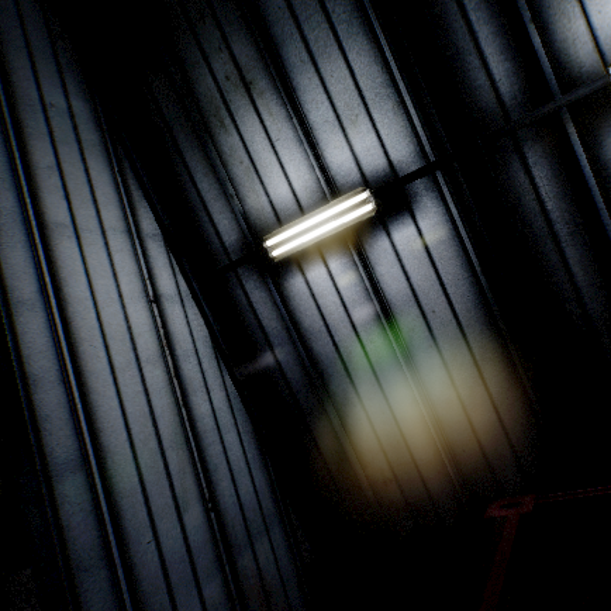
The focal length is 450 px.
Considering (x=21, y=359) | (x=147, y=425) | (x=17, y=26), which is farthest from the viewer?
(x=17, y=26)

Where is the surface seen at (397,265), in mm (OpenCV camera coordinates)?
(1264, -547, 5972)

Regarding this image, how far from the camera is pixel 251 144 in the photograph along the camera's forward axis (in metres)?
6.47

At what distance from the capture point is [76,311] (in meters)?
5.37

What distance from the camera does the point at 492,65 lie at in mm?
4872

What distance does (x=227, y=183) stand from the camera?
22.0 ft

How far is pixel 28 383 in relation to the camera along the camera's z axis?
4720 millimetres

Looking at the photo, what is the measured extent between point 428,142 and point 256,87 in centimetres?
253

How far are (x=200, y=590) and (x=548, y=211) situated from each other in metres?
5.95

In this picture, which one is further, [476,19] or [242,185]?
[242,185]

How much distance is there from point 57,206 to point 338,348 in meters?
4.00

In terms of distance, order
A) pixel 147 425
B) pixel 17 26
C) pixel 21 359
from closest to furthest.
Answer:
pixel 21 359 < pixel 147 425 < pixel 17 26

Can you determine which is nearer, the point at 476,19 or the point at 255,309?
the point at 476,19

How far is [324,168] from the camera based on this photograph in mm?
6080

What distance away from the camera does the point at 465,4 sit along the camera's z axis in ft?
15.9

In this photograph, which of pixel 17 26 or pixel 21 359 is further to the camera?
pixel 17 26

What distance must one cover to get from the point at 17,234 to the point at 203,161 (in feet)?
8.92

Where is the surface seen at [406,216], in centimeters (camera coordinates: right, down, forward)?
(133, -117, 575)

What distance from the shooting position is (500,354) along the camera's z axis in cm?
566

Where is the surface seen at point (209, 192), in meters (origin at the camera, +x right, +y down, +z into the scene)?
(-1.43, -1.73, 6.99)

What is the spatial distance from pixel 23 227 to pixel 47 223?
28 cm

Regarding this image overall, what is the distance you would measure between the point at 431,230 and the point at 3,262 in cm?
475

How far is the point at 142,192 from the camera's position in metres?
6.79
